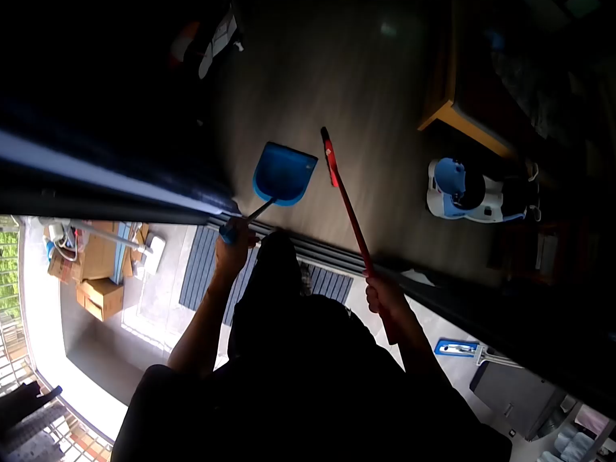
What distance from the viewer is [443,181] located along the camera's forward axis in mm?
1117

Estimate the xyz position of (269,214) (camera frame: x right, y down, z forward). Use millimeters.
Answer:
(-211, -91, 1357)

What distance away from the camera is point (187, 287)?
1.424m

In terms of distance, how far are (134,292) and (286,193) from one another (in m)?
1.435

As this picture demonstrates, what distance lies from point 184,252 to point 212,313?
117.6 cm

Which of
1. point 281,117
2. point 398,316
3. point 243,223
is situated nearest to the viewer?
point 398,316

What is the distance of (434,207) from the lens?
50.05 inches

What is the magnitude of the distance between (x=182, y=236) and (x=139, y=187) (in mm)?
981

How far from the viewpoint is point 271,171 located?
3.447 ft

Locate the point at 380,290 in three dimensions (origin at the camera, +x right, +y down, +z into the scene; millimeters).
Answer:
(148, 122, 481)

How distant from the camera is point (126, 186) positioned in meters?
0.494

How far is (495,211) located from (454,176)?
0.532 m

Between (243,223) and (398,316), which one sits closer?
(398,316)

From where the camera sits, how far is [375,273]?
20.52 inches

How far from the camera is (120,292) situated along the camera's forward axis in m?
1.387

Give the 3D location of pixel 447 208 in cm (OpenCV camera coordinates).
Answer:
(78.5, -12.8, 124.2)

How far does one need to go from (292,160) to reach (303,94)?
0.690 meters

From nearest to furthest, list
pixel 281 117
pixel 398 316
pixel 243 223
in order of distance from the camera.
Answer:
pixel 398 316 < pixel 243 223 < pixel 281 117

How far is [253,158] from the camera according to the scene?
55.44 inches

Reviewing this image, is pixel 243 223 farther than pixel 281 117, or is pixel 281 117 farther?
pixel 281 117

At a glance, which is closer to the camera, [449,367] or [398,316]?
[398,316]

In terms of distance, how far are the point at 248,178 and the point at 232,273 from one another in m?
1.035

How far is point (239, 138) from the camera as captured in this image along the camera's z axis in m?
1.361
